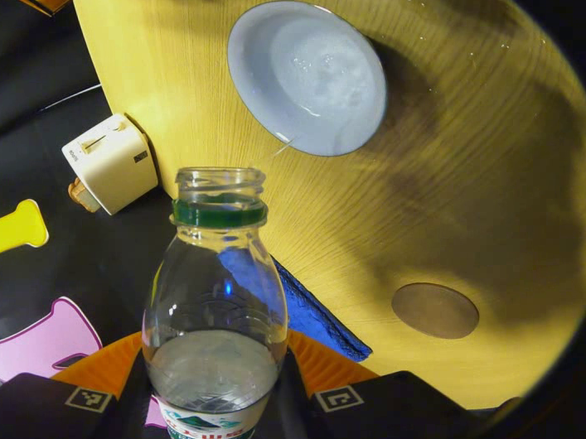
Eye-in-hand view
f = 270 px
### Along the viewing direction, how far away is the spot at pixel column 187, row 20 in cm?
Roughly 14.4 cm.

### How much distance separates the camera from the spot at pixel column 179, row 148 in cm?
Roughly 38.0 cm.

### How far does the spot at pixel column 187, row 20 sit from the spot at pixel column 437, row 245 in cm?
Roughly 25.7 cm.

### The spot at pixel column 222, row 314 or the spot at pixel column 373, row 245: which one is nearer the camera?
The spot at pixel column 222, row 314.

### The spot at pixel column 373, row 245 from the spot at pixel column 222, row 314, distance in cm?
Roughly 15.1 cm.

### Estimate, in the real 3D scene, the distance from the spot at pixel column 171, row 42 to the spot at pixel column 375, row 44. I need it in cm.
Roughly 20.6 cm.

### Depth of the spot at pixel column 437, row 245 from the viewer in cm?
Roughly 15.2 cm.

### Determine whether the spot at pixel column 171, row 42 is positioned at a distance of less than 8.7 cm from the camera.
Nope.

